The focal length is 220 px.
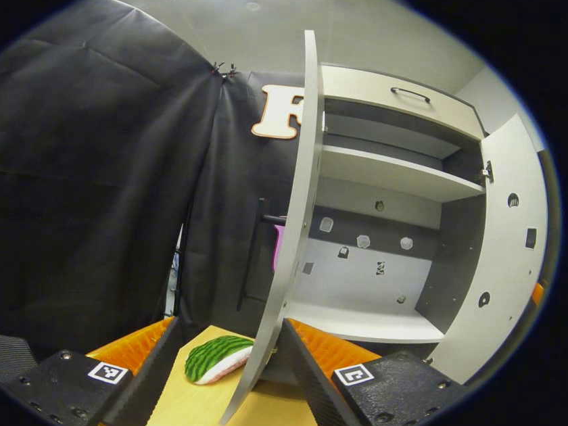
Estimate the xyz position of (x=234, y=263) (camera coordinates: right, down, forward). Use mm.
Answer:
(-189, 223, 802)

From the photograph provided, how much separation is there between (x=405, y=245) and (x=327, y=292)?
0.32 metres

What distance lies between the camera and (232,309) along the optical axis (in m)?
0.80

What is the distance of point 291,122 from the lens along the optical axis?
78.3cm

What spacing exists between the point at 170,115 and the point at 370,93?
1.976 ft

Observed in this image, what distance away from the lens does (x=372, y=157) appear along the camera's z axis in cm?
45.0

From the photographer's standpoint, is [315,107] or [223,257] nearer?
[315,107]

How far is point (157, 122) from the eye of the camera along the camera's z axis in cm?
52.2

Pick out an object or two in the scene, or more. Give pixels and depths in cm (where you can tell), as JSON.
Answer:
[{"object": "watermelon-patterned slice", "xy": [216, 359], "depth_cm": 44.6}, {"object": "wooden table", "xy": [195, 420]}]

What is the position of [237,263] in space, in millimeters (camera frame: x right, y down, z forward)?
(-175, 222, 801)

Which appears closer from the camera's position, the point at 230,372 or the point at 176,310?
the point at 230,372

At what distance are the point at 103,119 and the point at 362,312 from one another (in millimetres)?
919

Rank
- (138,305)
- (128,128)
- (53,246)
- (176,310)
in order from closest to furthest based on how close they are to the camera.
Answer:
1. (53,246)
2. (128,128)
3. (138,305)
4. (176,310)

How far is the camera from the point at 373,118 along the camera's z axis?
0.52 meters

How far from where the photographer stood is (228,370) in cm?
45.0

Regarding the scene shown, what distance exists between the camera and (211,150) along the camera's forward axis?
798 mm

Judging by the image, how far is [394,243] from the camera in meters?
0.64

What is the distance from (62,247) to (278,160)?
29.75 inches
